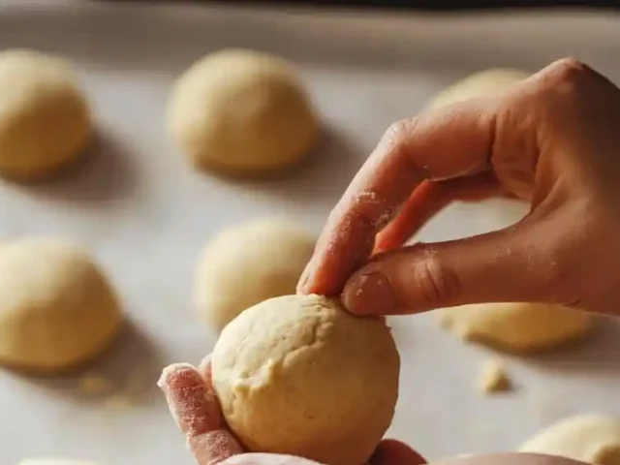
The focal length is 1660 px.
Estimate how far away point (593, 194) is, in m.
0.425
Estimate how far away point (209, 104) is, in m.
0.641
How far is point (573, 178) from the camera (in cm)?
42.6
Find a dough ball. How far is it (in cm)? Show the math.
Location: (308, 380)
Edge pixels: (215, 346), (393, 410)
Span in the image = √((393 − 215)² + (410 − 346)²) = 189 px
Real span ≈ 5.0 cm
Depth = focal length × real span ÷ span in the image = 1660 × 5.0 ÷ 189 = 43.9 cm
